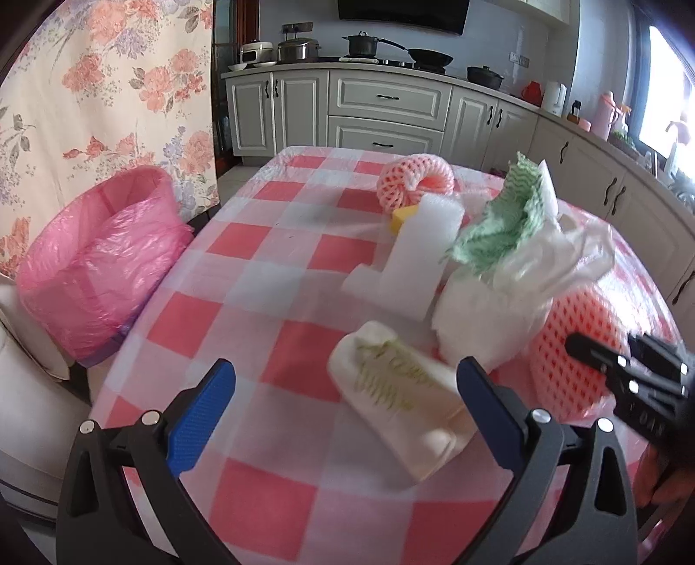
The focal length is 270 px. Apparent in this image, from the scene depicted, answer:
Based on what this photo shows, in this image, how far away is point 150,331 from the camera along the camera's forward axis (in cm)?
18.3

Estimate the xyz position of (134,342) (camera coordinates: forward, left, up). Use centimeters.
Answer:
(17.4, 18.3, -4.8)

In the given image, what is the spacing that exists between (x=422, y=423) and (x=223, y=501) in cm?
12.8

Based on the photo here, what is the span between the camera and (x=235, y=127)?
5.216 ft

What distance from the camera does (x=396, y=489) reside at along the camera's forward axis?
4.79 inches

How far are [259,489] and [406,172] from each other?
29.4cm

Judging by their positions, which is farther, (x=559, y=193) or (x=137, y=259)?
(x=559, y=193)

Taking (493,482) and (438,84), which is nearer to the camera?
(493,482)

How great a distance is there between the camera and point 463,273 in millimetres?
156

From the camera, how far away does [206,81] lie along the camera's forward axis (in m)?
0.45

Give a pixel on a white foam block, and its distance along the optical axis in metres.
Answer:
[417,257], 0.163 metres

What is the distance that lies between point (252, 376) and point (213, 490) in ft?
0.28

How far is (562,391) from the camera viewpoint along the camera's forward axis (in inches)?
5.07

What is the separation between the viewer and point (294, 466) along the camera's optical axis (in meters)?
0.13

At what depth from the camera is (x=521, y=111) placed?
110.6cm

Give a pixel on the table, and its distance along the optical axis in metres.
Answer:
(261,270), 0.237 metres

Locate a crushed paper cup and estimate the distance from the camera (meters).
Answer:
(400,391), 0.134 meters

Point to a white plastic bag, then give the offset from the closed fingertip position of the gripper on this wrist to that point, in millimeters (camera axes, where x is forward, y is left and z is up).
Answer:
(491, 313), offset (10, -85, 19)

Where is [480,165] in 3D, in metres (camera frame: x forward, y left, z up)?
(1.449, -0.867, 0.776)

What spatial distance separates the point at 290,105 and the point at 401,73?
730 millimetres

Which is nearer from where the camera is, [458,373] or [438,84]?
[458,373]
